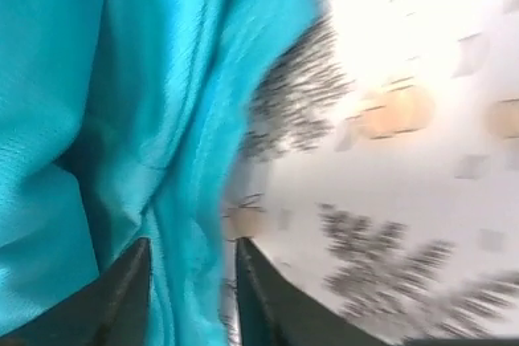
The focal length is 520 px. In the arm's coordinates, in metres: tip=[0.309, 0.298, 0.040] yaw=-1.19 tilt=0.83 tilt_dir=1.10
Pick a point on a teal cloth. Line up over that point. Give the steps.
Teal cloth: at (73, 25)
Where the gripper would land: (221, 231)
Offset right in the image ≈ -0.023 m
Offset up in the image ≈ 0.061 m
Image right, in the arm's axes = (cos(yaw), sin(yaw)) = (cos(-1.19), sin(-1.19)) = (0.372, -0.928)
Image up, in the arm's axes = (-sin(yaw), cos(yaw)) = (0.928, 0.372)
Move = offset right × image right + offset up × image up = -0.023 × (0.372, -0.928) + 0.061 × (0.928, 0.372) = (0.048, 0.044) m
Target = tip + move = (0.309, 0.298) + (0.048, 0.044) = (0.357, 0.342) m
Length of the move = √(0.048² + 0.044²) = 0.065 m
Lined up already (within 0.02 m)? 0.065 ≥ 0.02, so no
